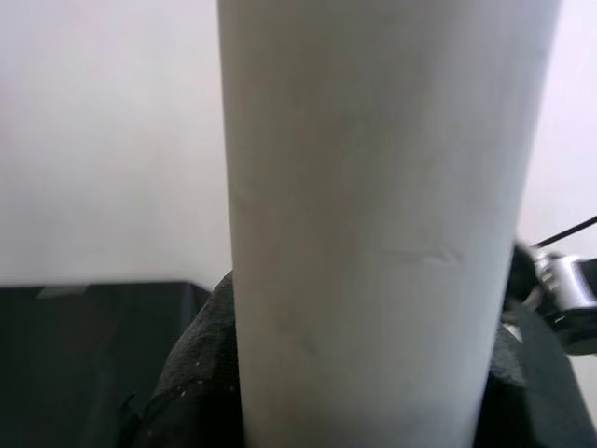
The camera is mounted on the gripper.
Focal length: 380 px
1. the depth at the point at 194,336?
6.6 cm
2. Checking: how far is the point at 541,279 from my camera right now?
27.1 cm
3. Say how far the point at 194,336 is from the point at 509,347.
5.3 cm
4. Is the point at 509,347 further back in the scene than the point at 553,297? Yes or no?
No
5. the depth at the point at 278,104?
5.1 cm
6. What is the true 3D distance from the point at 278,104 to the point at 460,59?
2.3 cm
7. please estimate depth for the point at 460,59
4.6 cm
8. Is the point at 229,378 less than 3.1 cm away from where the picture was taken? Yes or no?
No
